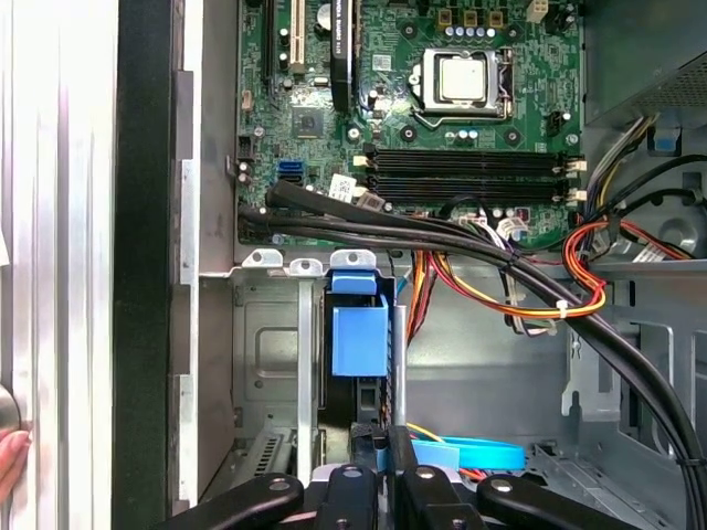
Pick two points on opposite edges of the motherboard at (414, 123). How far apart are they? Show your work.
Physical span ~ 24.7 cm
Opposite edges: (236, 123), (580, 123)
Span in pixels = 580 - 236 = 344 px
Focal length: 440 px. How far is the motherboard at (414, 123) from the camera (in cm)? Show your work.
Depth = focal length * physical span / span in pixels = 440 * 24.7 / 344 = 31.6 cm
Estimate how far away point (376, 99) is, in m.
0.309
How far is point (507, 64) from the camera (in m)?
0.311
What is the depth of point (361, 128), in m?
0.309
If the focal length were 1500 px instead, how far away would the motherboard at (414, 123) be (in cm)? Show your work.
Depth = focal length * physical span / span in pixels = 1500 * 24.7 / 344 = 107.7 cm
